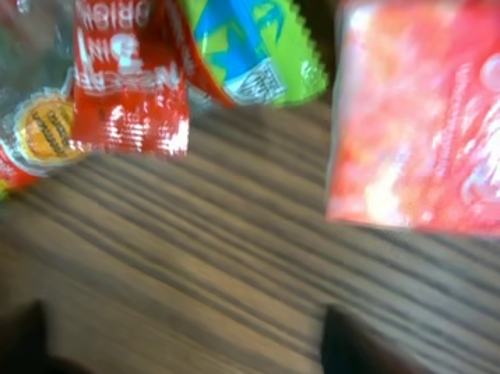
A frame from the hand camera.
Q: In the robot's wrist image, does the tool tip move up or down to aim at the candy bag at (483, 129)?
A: up
